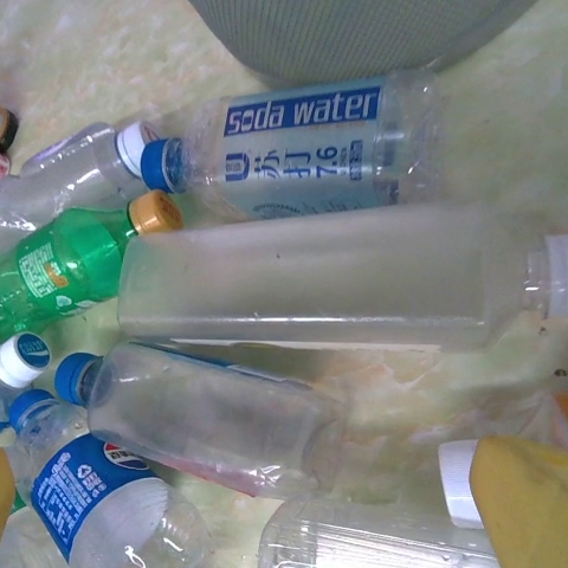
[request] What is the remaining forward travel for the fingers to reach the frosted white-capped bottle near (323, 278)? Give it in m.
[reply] 0.101 m along the approach axis.
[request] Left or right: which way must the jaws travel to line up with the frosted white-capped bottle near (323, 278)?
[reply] Right for the frosted white-capped bottle near (323, 278).
